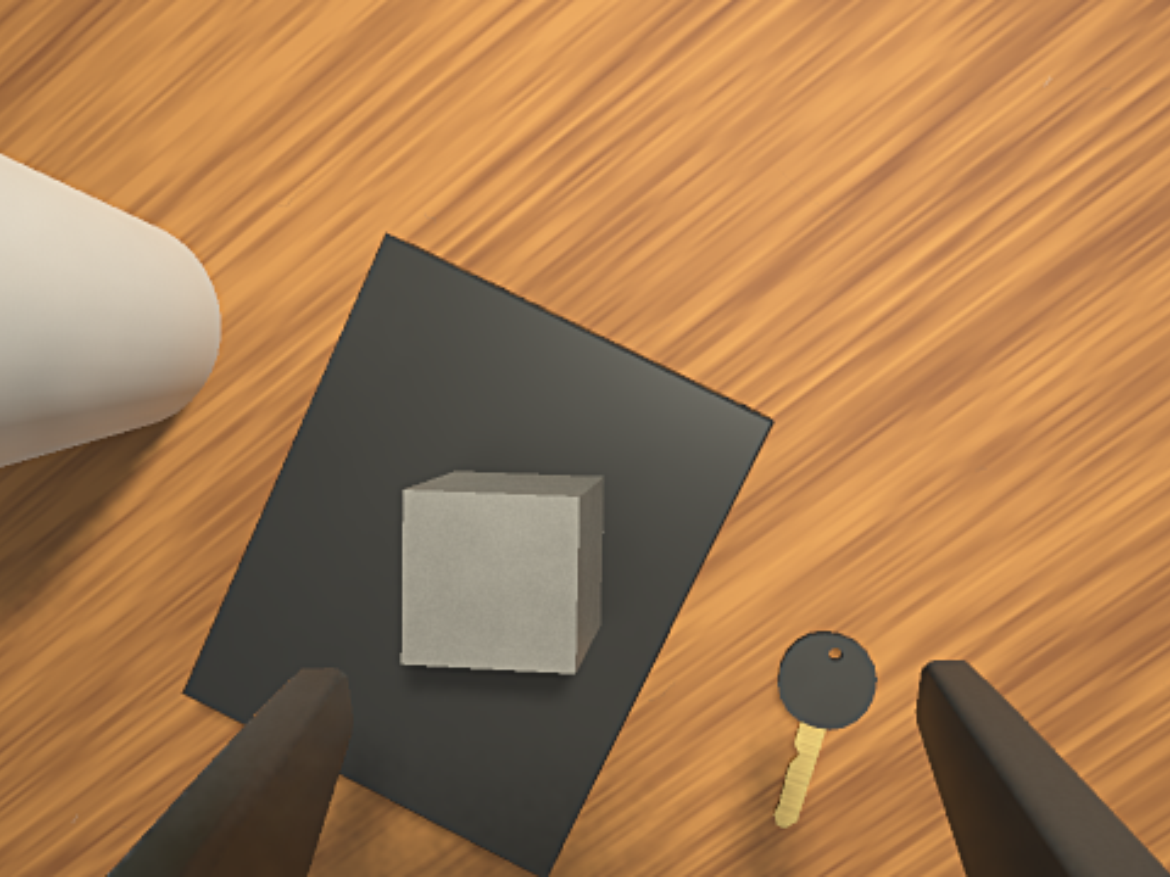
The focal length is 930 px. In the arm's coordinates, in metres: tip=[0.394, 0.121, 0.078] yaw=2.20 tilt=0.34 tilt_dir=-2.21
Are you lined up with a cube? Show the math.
Cube: at (500, 571)
Spot straight below the gripper: (676, 558)
Gap right in the picture ≈ -0.037 m
Gap up in the picture ≈ 0.005 m
Picture right, in the arm's axes = (cos(yaw), sin(yaw)) = (cos(2.20), sin(2.20)) = (-0.589, 0.808)
Picture up, in the arm's axes = (-sin(yaw), cos(yaw)) = (-0.808, -0.589)
Move = gap right · picture right + gap up · picture up = -0.037 · (-0.589, 0.808) + 0.005 · (-0.808, -0.589) = (0.018, -0.033) m
Goal = tip + move = (0.394, 0.121) + (0.018, -0.033) = (0.412, 0.088) m
Length of the move = √(0.018² + (-0.033)²) = 0.038 m
Lined up (within 0.02 m)? 0.038 ≥ 0.02, so no
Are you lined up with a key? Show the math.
Key: at (820, 705)
Spot straight below the gripper: (676, 558)
Gap right in the picture ≈ 0.040 m
Gap up in the picture ≈ -0.047 m
Picture right, in the arm's axes = (cos(yaw), sin(yaw)) = (cos(2.20), sin(2.20)) = (-0.589, 0.808)
Picture up, in the arm's axes = (-sin(yaw), cos(yaw)) = (-0.808, -0.589)
Move = gap right · picture right + gap up · picture up = 0.040 · (-0.589, 0.808) + (-0.047) · (-0.808, -0.589) = (0.014, 0.060) m
Goal = tip + move = (0.394, 0.121) + (0.014, 0.060) = (0.408, 0.181) m
Length of the move = √(0.014² + 0.060²) = 0.062 m
Lined up (within 0.02 m)? 0.062 ≥ 0.02, so no
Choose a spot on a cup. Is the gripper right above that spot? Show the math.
Cup: at (18, 313)
Spot straight below the gripper: (676, 558)
Gap right in the picture ≈ -0.127 m
Gap up in the picture ≈ 0.062 m
Picture right, in the arm's axes = (cos(yaw), sin(yaw)) = (cos(2.20), sin(2.20)) = (-0.589, 0.808)
Picture up, in the arm's axes = (-sin(yaw), cos(yaw)) = (-0.808, -0.589)
Move = gap right · picture right + gap up · picture up = -0.127 · (-0.589, 0.808) + 0.062 · (-0.808, -0.589) = (0.025, -0.139) m
Goal = tip + move = (0.394, 0.121) + (0.025, -0.139) = (0.419, -0.018) m
Length of the move = √(0.025² + (-0.139)²) = 0.141 m
Lined up (within 0.02 m)? 0.141 ≥ 0.02, so no
